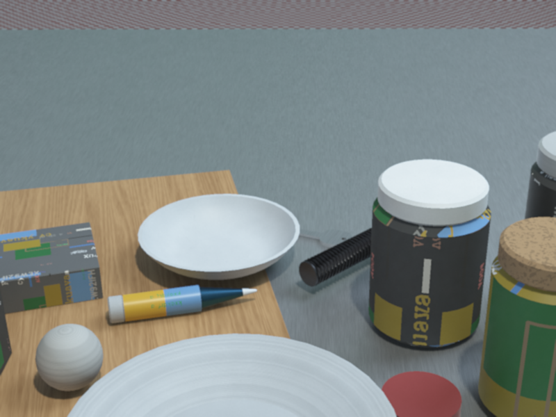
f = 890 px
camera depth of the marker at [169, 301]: 0.601 m
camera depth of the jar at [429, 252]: 0.537 m
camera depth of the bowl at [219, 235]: 0.702 m
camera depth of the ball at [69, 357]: 0.518 m
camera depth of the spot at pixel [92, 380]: 0.537 m
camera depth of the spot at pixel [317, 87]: 1.022 m
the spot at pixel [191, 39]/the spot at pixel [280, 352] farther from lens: the spot at pixel [191, 39]
